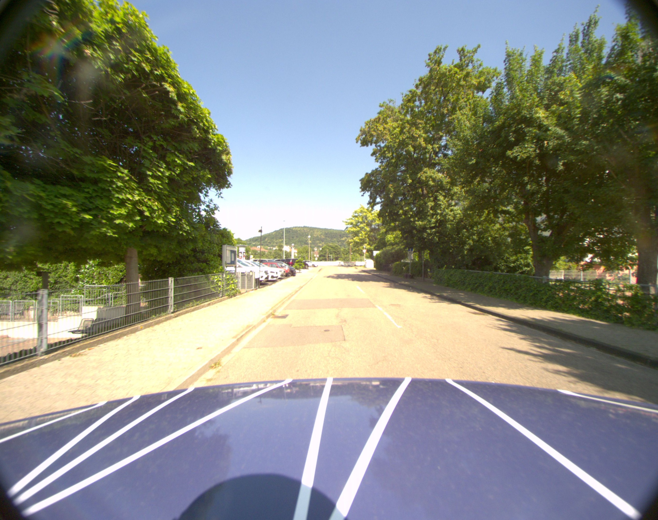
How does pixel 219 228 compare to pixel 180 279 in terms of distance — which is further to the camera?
pixel 219 228

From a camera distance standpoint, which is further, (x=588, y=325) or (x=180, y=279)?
(x=180, y=279)

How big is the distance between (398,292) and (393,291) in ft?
1.33

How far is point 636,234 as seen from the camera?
586cm

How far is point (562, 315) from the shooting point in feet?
22.3

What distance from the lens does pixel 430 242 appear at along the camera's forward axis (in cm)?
1590

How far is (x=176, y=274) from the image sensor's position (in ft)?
25.2

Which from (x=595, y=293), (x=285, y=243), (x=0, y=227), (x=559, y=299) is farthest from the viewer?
(x=285, y=243)

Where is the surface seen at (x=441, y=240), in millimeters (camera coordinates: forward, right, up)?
(15812, 7583, 1538)

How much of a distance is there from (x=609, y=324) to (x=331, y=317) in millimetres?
7290

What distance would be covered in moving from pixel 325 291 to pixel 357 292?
10.5 ft

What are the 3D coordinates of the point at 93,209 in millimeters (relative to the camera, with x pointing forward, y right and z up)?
(3973, -4073, 918)

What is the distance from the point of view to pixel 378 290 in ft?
55.8

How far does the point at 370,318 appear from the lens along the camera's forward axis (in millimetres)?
8272

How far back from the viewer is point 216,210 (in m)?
7.59

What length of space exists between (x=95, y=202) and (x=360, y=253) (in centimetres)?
4857

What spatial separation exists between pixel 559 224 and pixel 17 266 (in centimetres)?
1342

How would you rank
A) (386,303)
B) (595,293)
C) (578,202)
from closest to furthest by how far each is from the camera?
(578,202) < (386,303) < (595,293)

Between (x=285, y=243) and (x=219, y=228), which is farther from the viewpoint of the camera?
(x=285, y=243)

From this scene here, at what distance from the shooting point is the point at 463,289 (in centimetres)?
1183

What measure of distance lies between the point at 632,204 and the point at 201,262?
40.7 feet

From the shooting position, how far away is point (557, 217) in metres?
7.86

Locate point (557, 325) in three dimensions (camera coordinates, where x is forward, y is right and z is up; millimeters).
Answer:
(6846, 6732, -1846)
